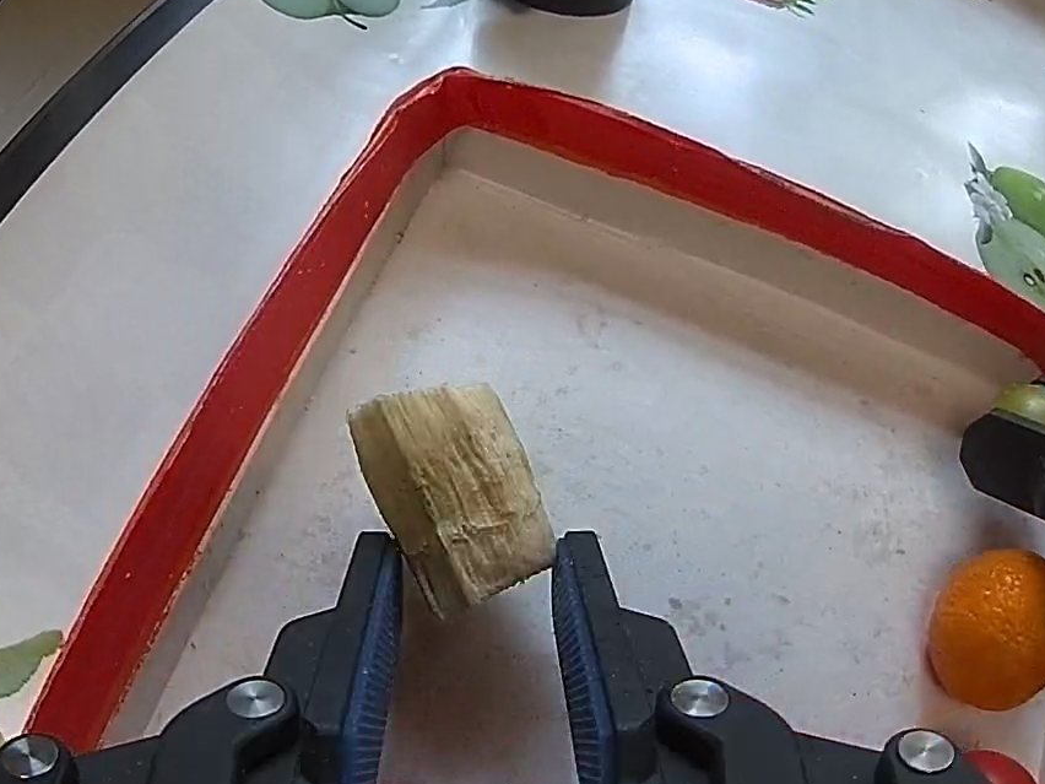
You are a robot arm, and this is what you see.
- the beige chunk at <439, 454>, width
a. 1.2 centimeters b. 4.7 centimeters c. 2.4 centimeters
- c.
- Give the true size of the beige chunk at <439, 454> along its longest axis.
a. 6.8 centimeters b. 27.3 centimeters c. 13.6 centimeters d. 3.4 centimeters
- d.
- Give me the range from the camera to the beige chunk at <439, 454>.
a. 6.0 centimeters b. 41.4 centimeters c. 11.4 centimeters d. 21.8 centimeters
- c.
